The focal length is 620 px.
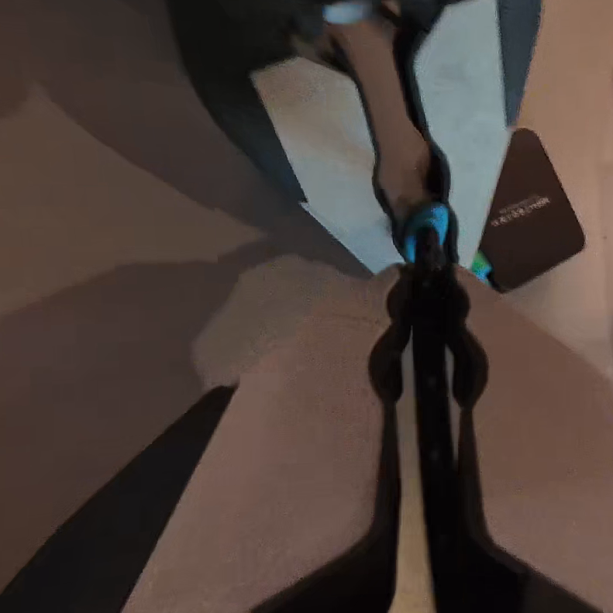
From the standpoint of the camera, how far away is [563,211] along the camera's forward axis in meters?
0.264

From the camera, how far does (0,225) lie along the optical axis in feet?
0.655

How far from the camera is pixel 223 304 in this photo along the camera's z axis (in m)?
0.215

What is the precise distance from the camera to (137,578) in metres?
0.072

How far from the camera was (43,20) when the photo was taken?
218 millimetres

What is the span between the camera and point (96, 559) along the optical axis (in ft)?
0.245

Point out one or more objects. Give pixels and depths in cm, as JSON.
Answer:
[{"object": "switch", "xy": [532, 214], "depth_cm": 25.6}, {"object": "blue collar", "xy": [431, 222], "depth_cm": 18.8}]
